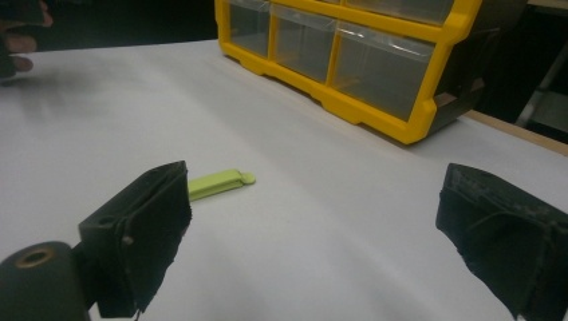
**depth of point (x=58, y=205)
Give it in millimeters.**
209 millimetres

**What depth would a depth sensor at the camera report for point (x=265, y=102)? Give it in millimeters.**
382 millimetres

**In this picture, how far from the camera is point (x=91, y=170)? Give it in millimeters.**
243 millimetres

